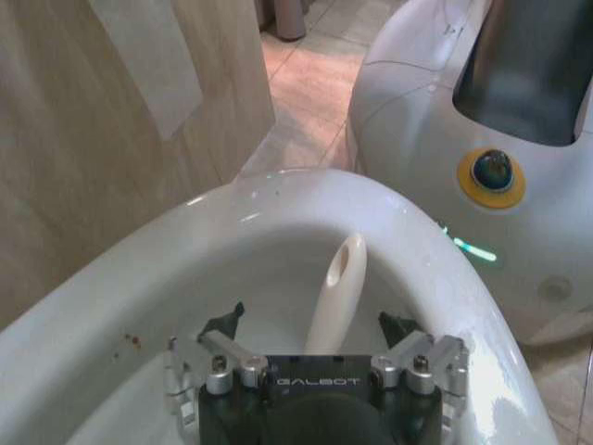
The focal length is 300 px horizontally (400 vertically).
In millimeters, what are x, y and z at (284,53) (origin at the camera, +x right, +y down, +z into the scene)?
(-47, -465, 1060)

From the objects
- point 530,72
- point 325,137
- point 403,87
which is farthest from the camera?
point 325,137

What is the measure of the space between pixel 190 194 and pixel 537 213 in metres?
0.650

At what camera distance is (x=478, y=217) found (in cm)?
42.4

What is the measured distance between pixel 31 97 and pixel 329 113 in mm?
699

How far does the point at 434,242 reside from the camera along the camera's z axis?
0.546ft

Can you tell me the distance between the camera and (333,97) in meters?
0.943

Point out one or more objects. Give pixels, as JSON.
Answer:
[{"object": "toilet brush", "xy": [337, 290]}]

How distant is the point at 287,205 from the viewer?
0.177 m

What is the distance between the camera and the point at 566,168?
41.3 cm

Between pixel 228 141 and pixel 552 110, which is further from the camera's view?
pixel 228 141

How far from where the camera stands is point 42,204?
1.475 ft

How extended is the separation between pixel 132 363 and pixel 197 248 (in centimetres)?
6.1

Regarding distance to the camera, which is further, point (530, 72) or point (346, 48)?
point (346, 48)

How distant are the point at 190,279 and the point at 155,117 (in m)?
0.461

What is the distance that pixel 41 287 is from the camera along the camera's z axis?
1.582 ft

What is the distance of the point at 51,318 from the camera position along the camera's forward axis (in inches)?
5.96

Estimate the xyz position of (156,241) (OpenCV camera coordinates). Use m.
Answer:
(-0.081, 0.005, 0.170)
